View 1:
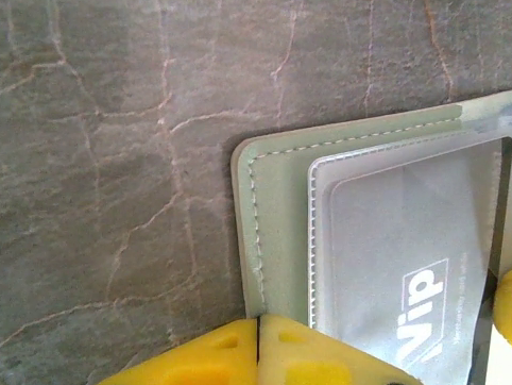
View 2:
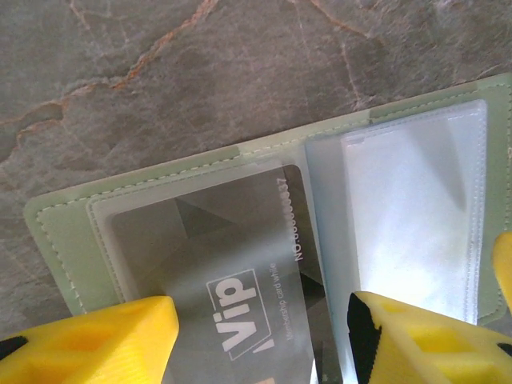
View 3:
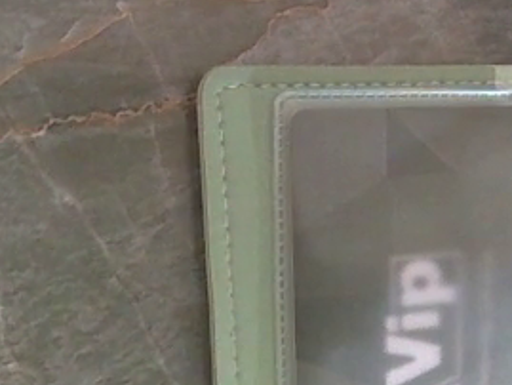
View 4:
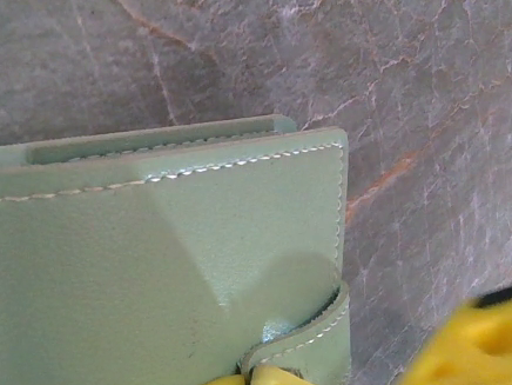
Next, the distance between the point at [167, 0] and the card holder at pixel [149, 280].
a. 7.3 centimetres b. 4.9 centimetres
b
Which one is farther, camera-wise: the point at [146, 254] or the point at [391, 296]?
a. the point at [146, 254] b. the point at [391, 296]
b
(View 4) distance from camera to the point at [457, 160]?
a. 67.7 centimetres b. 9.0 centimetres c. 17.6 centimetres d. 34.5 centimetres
c
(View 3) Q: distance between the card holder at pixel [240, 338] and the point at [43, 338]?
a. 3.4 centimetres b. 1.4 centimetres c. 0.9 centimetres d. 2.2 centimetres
a
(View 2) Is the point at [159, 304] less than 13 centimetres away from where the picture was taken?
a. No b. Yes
b
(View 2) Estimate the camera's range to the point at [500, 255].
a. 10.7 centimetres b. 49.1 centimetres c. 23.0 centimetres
a
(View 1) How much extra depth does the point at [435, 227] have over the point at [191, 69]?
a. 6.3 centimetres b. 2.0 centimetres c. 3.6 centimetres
c
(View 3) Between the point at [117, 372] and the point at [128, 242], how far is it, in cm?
2.3 centimetres
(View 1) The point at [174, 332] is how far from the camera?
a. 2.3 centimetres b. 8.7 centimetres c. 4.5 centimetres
b
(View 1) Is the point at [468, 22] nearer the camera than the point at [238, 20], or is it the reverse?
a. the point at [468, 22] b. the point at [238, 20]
b
